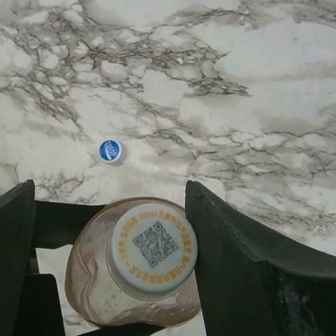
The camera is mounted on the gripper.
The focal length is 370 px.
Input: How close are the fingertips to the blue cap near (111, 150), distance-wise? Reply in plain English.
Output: Something like 286 mm.
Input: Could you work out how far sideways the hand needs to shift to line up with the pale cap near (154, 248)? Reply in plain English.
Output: About 16 mm to the right, I think.
